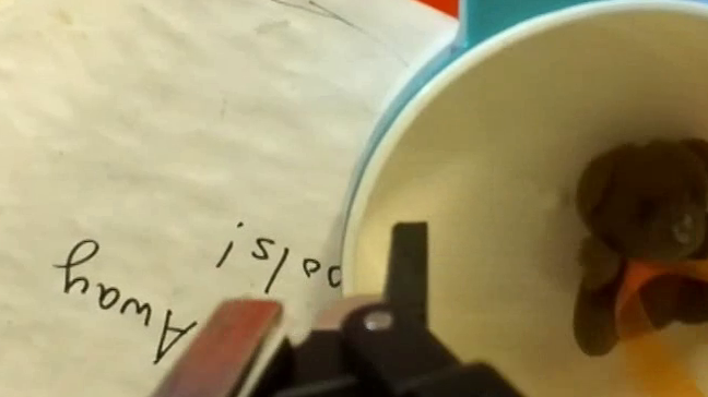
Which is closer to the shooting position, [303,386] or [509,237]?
[303,386]

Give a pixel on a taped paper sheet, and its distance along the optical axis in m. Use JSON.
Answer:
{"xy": [36, 147], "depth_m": 0.225}

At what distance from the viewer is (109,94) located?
0.220 meters

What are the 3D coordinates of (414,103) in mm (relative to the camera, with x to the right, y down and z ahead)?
(12, -19, 159)

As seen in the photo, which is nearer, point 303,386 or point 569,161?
point 303,386

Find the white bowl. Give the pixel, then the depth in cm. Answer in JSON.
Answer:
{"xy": [483, 134], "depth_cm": 21.2}

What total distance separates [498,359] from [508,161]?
6.2 cm

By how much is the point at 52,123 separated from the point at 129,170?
0.074 ft

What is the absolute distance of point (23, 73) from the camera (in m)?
0.219

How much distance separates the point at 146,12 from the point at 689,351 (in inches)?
6.88

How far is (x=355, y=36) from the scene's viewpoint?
21.4 centimetres

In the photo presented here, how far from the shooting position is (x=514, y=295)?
233 mm

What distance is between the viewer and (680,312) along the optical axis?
0.224m

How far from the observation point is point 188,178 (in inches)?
8.91

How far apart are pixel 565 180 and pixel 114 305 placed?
133 mm

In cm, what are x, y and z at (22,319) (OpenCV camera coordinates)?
(-9.3, 3.4, 24.1)

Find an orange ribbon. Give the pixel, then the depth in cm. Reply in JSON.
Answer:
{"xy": [681, 396], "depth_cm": 21.9}

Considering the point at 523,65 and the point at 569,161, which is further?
the point at 569,161

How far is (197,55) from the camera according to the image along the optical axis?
0.216m

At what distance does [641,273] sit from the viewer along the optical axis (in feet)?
0.757

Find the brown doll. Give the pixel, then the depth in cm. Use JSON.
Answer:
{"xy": [647, 207], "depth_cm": 21.6}
